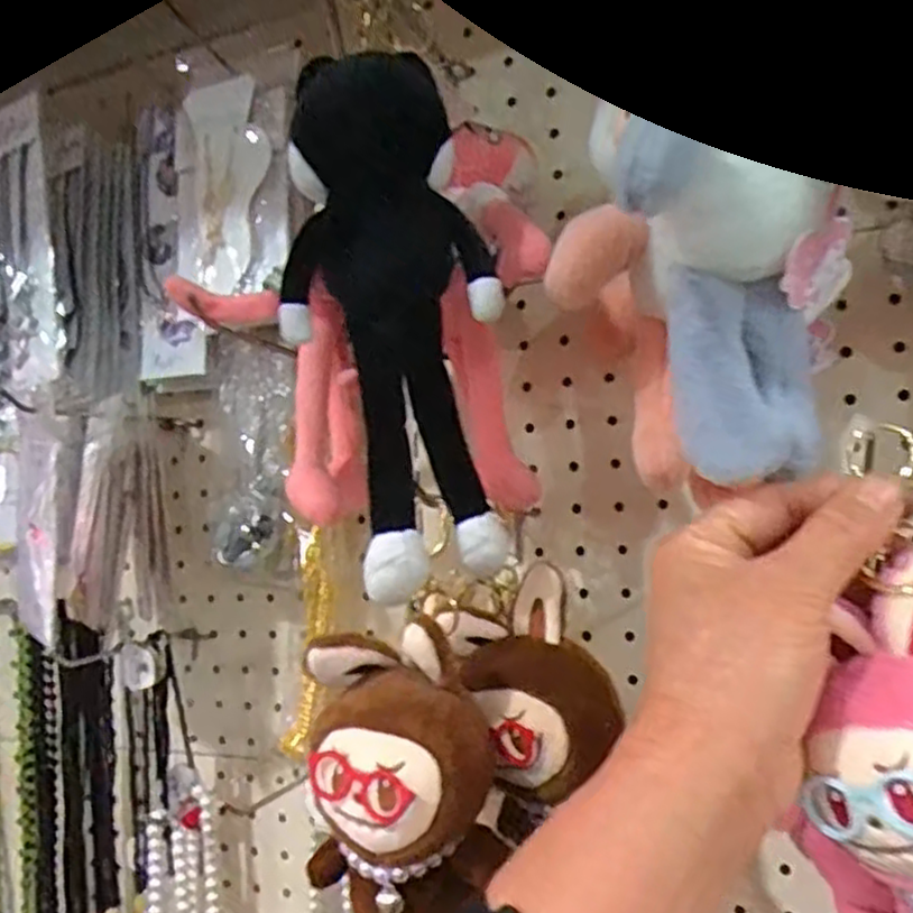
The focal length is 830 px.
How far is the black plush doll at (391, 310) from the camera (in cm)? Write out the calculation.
Endpoints: (310, 59), (479, 575)
Physical span ≈ 24.5 cm
Span in the image = sqrt((479 - 310)^2 + (575 - 59)^2) = 543 px
Depth = focal length * physical span / span in the image = 830 * 24.5 / 543 = 37.4 cm
